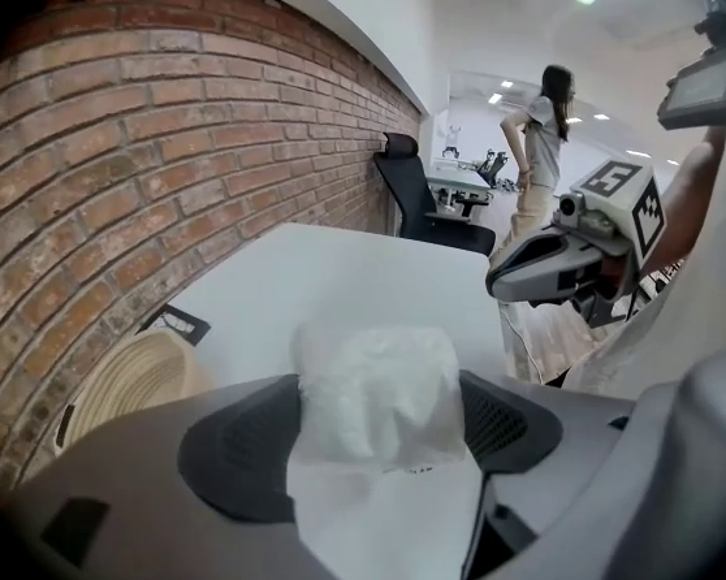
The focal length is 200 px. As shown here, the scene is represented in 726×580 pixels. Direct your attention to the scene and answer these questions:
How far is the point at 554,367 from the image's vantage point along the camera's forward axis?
32.55 inches

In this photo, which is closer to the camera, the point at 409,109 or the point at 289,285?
the point at 289,285

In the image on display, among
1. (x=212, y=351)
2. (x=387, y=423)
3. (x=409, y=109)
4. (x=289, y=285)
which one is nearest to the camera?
(x=387, y=423)

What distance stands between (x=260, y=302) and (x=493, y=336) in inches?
14.49

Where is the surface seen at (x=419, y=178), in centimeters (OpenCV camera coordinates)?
(37.7, -75.9, 118.2)

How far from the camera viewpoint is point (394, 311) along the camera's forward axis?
293 mm

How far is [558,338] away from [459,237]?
1.01 metres

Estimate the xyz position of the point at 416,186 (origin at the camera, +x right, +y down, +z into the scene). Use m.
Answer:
(0.347, -0.679, 1.155)

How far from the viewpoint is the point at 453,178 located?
131.0 centimetres

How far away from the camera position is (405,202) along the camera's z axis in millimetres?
1073

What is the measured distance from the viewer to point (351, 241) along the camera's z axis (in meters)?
0.47

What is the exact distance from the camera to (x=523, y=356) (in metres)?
0.92

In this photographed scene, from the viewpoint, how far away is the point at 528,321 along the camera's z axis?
1112mm

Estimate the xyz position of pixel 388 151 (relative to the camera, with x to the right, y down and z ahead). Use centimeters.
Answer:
(13.7, -81.0, 98.7)

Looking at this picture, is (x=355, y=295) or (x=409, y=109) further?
(x=409, y=109)

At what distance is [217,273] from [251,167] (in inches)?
11.10

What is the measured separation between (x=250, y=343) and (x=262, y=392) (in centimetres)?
22.4

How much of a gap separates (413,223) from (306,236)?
786 millimetres

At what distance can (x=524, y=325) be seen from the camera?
109.1 centimetres

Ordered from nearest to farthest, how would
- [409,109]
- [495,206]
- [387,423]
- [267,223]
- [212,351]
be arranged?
[387,423]
[212,351]
[267,223]
[409,109]
[495,206]

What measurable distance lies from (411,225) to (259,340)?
3.417 feet

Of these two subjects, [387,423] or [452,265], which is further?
[452,265]

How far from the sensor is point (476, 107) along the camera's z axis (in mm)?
2636
